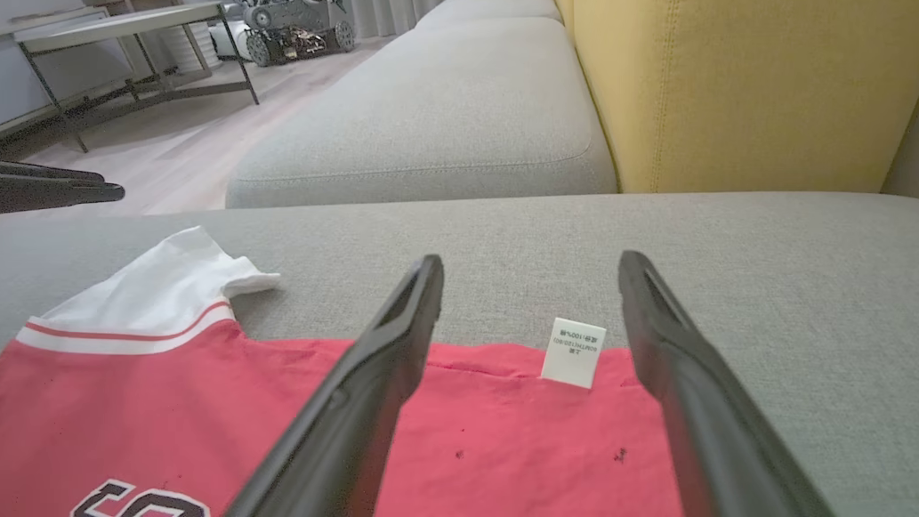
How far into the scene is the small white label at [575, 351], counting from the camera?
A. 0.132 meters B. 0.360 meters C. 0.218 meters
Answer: C. 0.218 meters
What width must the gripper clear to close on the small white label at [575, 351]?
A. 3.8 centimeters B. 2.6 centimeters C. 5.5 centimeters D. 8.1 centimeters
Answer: B. 2.6 centimeters
